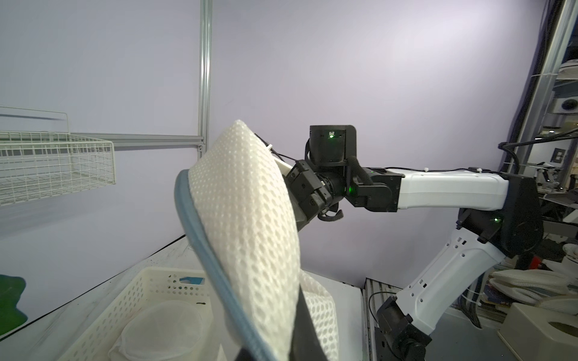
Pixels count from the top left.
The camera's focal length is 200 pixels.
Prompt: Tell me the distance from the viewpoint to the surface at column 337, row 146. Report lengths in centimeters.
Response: 30.8cm.

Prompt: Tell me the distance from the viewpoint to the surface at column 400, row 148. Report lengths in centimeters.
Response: 63.9cm.

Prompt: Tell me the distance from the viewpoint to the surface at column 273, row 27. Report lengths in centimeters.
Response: 68.9cm.

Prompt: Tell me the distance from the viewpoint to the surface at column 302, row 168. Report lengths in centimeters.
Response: 25.6cm.

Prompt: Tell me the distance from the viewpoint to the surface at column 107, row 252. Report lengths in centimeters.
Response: 57.7cm.

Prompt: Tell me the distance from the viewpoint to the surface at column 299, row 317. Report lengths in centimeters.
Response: 6.9cm.

